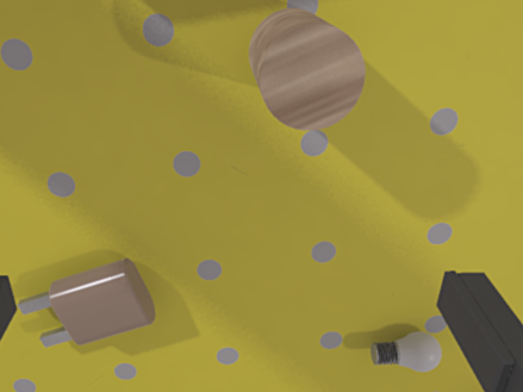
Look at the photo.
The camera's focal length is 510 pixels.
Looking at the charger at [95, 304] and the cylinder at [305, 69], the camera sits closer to the cylinder.
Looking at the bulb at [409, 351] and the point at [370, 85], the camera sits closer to the point at [370, 85].
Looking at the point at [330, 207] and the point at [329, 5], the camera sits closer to the point at [329, 5].
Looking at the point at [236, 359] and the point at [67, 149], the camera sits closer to the point at [67, 149].
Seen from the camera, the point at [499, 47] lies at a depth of twenty-two centimetres.
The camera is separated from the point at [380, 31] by twenty-one centimetres.
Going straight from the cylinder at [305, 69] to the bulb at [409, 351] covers seventeen centimetres.
